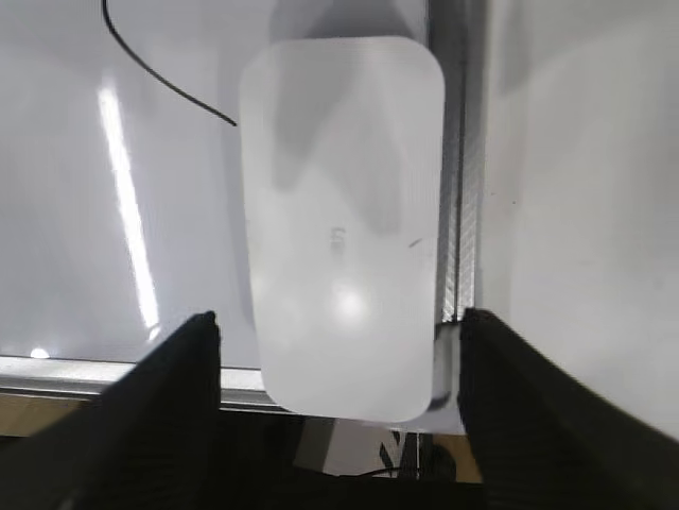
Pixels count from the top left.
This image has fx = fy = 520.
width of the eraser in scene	6.3 cm
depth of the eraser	16.8 cm
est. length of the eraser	13.4 cm
